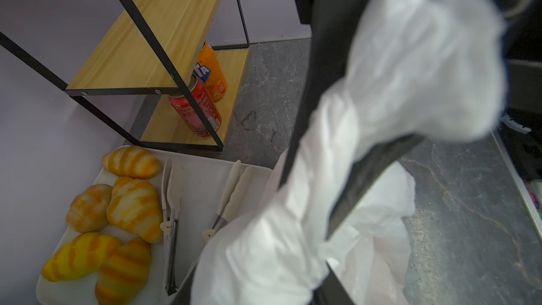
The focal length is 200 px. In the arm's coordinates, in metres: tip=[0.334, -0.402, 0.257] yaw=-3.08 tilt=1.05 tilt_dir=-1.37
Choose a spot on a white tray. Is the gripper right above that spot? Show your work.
White tray: at (69, 297)
Where the gripper would land: (292, 267)
Error right in the image ≈ -0.358 m
Error up in the image ≈ -0.036 m
Image right, in the arm's axes = (cos(yaw), sin(yaw)) = (cos(-3.08), sin(-3.08)) = (-0.998, -0.062)
Image up, in the arm's axes = (-sin(yaw), cos(yaw)) = (0.062, -0.998)
Move = error right × image right + error up × image up = -0.358 × (-0.998, -0.062) + (-0.036) × (0.062, -0.998) = (0.355, 0.058) m
Target = tip + move = (0.334, -0.402) + (0.355, 0.058) = (0.689, -0.344) m
Distance to move = √(0.355² + 0.058²) = 0.360 m
Lined up (within 0.02 m)? 0.360 ≥ 0.02, so no
